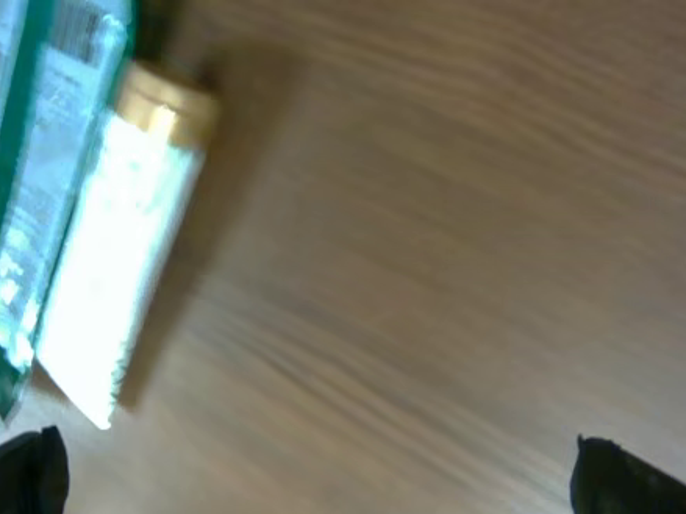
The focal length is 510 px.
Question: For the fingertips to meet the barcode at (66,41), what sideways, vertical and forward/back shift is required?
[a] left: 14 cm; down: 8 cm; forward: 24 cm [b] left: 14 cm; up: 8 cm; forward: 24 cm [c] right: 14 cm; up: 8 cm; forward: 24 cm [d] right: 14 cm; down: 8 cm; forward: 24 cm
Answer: b

